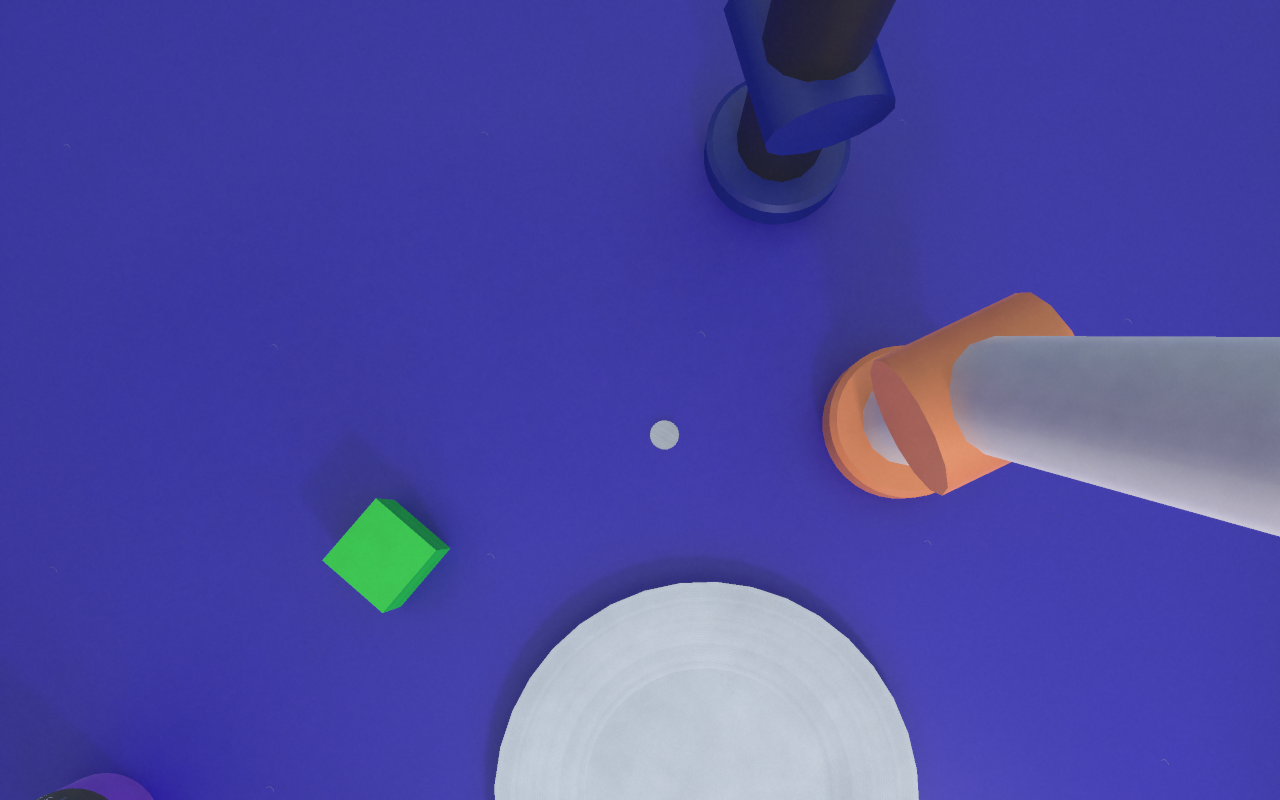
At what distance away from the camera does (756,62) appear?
55.9cm

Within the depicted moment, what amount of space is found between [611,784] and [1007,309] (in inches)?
15.36

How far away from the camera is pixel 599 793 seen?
2.248 ft

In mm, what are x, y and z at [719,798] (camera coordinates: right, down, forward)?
(51, 257, 685)

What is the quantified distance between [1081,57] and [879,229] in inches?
7.49

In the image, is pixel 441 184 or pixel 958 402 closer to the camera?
pixel 958 402

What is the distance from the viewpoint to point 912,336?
723 mm

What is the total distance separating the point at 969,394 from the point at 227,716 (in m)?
0.516

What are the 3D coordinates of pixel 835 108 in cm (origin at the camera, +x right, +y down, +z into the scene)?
(10.1, -15.0, 54.7)

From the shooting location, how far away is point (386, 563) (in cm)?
65.7

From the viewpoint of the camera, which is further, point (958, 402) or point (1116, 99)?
point (1116, 99)

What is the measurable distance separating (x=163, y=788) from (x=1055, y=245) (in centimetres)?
69.5

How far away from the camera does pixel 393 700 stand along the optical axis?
696 mm

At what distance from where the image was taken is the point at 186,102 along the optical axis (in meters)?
0.742

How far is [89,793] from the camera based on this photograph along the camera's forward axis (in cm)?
64.6

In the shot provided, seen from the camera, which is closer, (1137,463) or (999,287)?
(1137,463)

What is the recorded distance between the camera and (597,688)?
687mm

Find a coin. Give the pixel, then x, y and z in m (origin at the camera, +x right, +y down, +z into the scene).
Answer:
[664,434], at (0.016, 0.023, 0.713)
